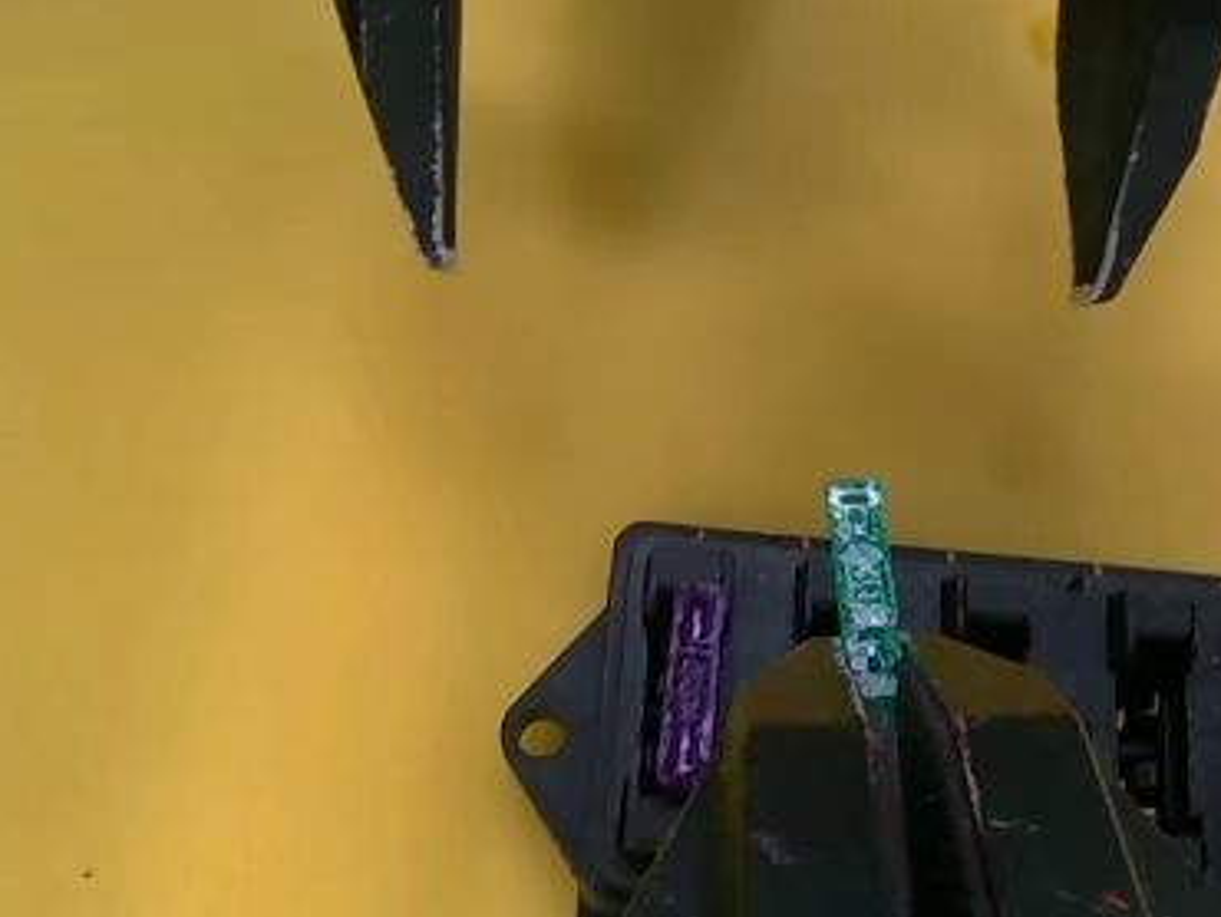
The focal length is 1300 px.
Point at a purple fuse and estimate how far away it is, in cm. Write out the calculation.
Position in the image: (697, 605)
Edges: (679, 794), (701, 584)
Size in the image = √((701 - 679)² + (794 - 584)²) = 211 px
Actual size ≈ 2.0 cm
Distance = focal length × actual size / size in the image = 1300 × 2.0 / 211 = 12.3 cm
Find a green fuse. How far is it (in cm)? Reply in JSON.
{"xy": [866, 542], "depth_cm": 11.5}
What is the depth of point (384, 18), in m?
0.126
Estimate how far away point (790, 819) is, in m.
0.069
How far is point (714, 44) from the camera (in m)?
0.183
